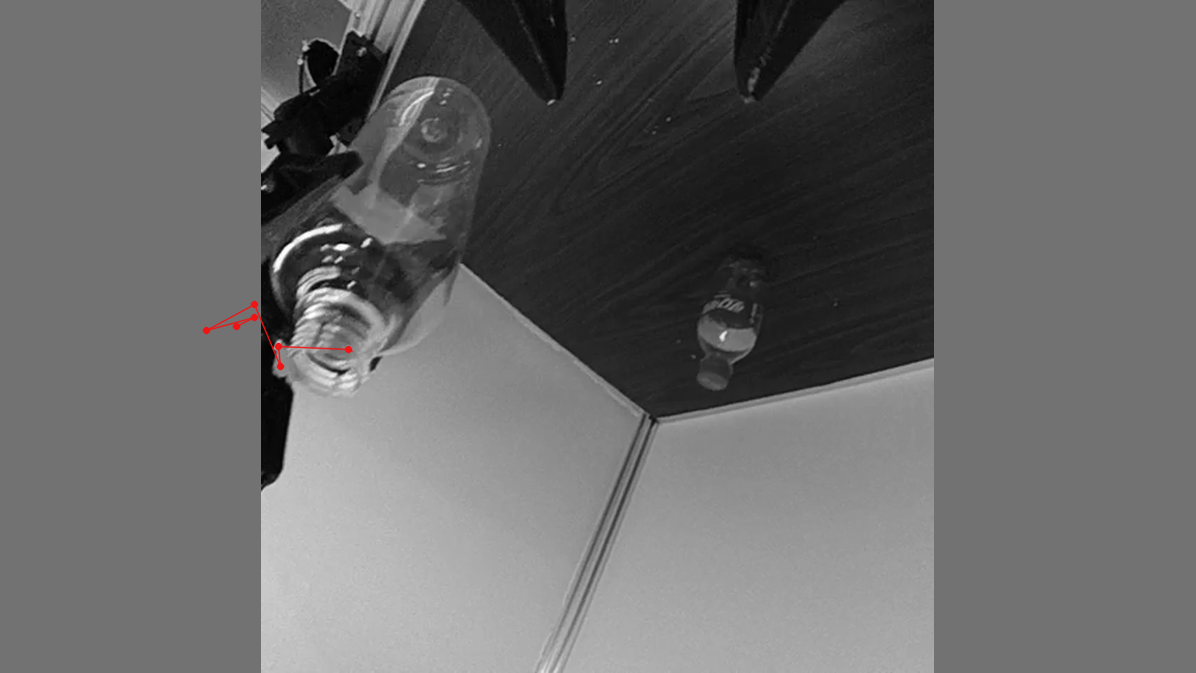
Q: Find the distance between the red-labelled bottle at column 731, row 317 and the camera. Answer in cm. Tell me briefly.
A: Approximately 45.5 cm.
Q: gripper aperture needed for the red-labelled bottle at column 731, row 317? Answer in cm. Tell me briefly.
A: Roughly 6.4 cm.
